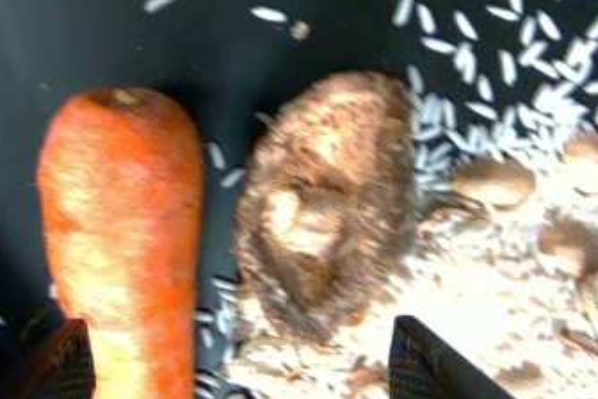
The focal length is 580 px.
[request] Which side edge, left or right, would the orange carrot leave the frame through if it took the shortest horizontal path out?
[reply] left
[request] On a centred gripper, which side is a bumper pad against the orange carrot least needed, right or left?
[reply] right
